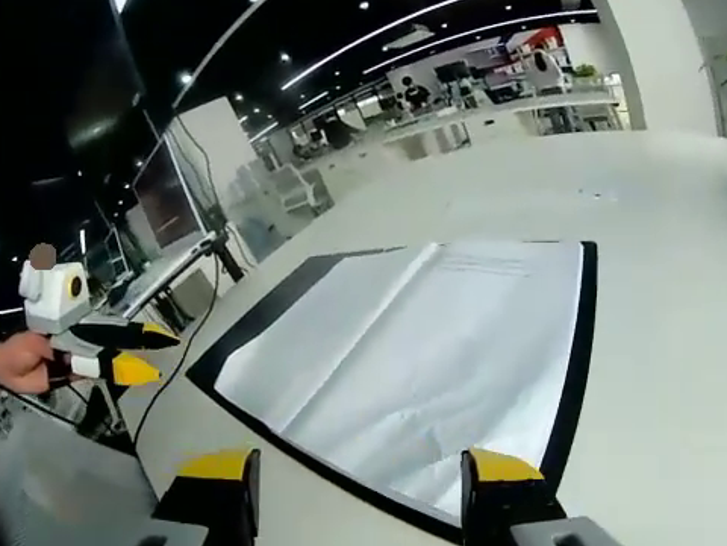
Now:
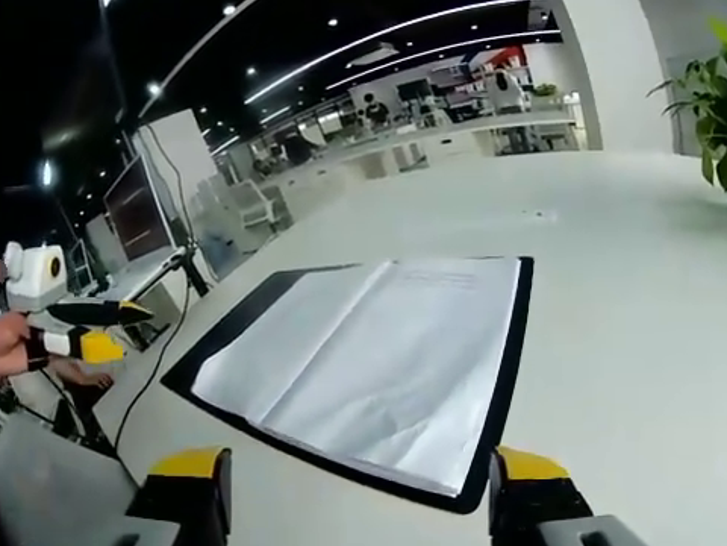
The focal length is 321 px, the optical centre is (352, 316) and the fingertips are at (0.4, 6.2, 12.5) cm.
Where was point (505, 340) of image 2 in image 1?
[571, 337]
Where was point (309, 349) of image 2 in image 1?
[344, 343]
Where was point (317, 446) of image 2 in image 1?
[344, 464]
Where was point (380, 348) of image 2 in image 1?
[426, 343]
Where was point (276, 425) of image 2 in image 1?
[300, 435]
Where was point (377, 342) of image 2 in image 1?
[422, 336]
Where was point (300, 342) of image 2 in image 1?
[334, 334]
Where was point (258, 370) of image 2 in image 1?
[286, 368]
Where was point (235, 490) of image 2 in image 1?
[262, 494]
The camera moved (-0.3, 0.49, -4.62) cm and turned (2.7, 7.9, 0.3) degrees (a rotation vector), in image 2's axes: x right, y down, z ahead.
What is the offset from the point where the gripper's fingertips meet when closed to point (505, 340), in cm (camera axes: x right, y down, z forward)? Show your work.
Same point in image 1: (571, 337)
Lens distortion: too large to triangulate
Depth ≈ 26.1 cm
Right of the camera ≈ 13.5 cm
Down from the camera ≈ 2.1 cm
Offset = (right, down, depth) − fingertips = (13.5, 2.1, 26.1) − (0.4, 6.2, 12.5) = (13.1, -4.1, 13.6) cm
Is that point where the fingertips would close? no
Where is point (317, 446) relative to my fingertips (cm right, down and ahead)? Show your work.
Same point in image 1: (344, 464)
Lens distortion: small
Without the rotation = (344, 464) rotated by (-2.7, -7.9, -0.3) degrees = (299, 485)
Disparity in y = 485 − 446 = 39 px
Pixels from centre = 485 − 316 = 169 px
Depth = (focal length × move down − pixels from centre × move ahead) / disparity = (321 × 0.49 − 169 × (-4.62)) / 39 = (157.29 − (-780.78)) / 39 = 938.07 / 39 = 24.1 cm
Right of the camera ≈ -2.8 cm
Down from the camera ≈ 10.4 cm
Offset = (right, down, depth) − fingertips = (-2.8, 10.4, 24.1) − (0.4, 6.2, 12.5) = (-3.2, 4.2, 11.6) cm
Is that point where the fingertips would close? no
